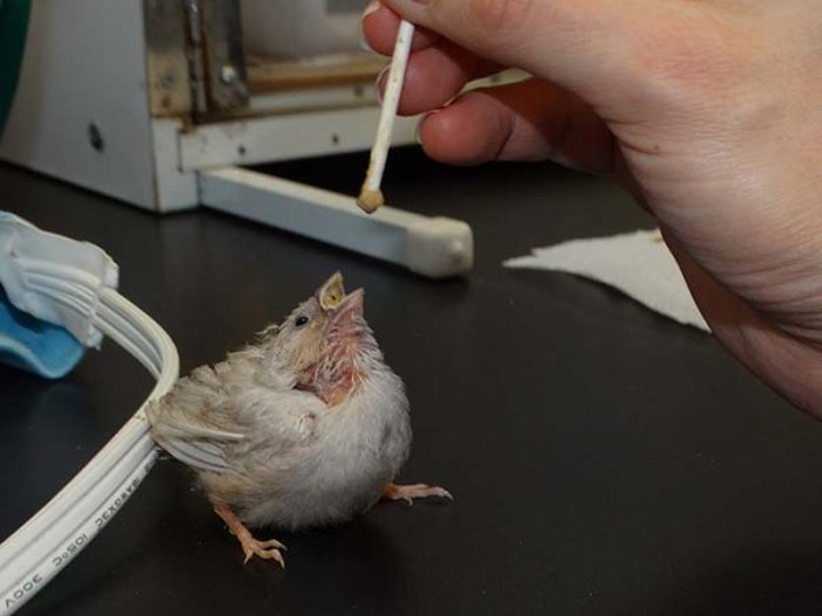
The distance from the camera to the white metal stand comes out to 52.4 cm.
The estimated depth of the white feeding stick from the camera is 33.5 cm.
